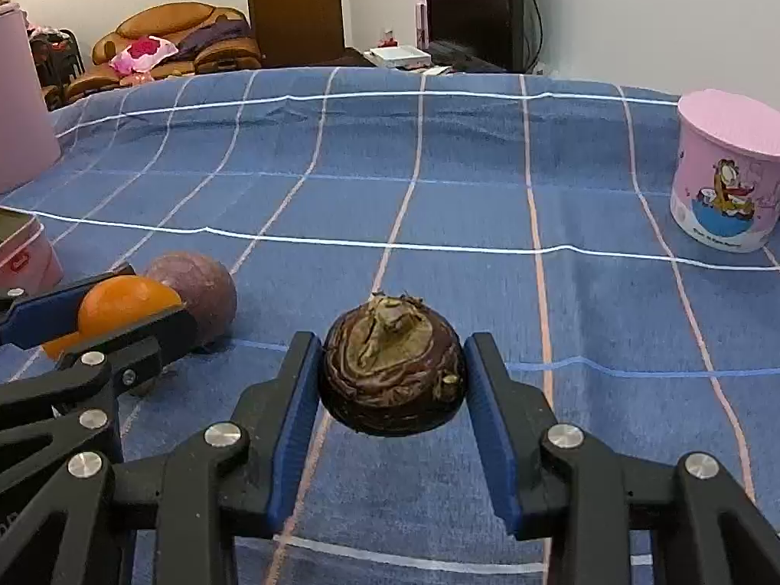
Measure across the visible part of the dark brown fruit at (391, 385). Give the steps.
Actual size ≈ 3.4 cm
Endpoints: (389, 437), (397, 296)
Size in the image = √((397 - 389)² + (437 - 296)²) = 141 px
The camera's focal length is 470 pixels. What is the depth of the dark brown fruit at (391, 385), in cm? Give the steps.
Depth = focal length · actual size / size in the image = 470 · 3.4 / 141 = 11.3 cm
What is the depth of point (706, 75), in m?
0.91
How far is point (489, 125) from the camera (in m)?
0.38
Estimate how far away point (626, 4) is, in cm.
111.6
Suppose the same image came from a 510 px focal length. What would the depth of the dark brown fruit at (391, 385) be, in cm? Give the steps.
Depth = focal length · actual size / size in the image = 510 · 3.4 / 141 = 12.3 cm
